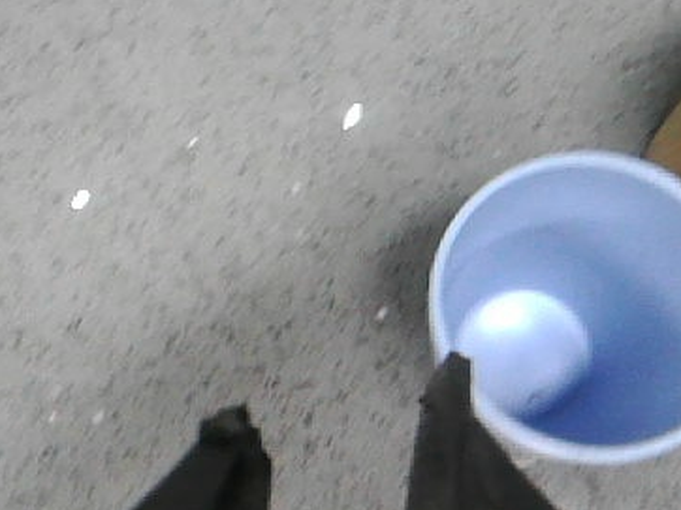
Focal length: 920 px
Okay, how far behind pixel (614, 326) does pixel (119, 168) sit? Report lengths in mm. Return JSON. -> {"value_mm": 59}
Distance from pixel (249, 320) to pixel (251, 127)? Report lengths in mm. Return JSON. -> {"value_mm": 75}
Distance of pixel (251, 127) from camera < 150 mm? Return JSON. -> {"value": false}
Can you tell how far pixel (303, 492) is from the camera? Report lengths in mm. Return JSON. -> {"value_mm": 318}
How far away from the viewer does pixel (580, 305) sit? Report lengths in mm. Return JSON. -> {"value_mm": 311}
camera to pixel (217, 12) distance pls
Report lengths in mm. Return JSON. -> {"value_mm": 367}
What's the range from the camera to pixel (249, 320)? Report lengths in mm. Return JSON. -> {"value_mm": 334}
